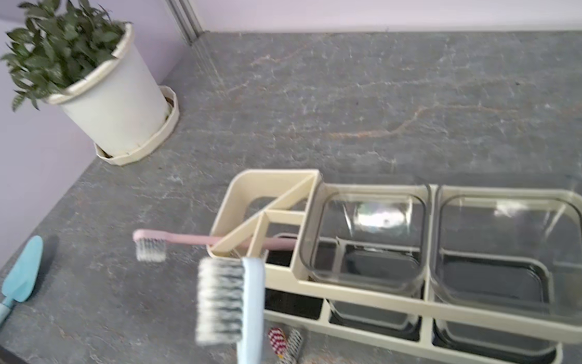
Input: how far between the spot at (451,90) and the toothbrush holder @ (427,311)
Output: 30 cm
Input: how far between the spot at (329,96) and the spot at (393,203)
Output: 27 cm
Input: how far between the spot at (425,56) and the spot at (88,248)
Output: 51 cm
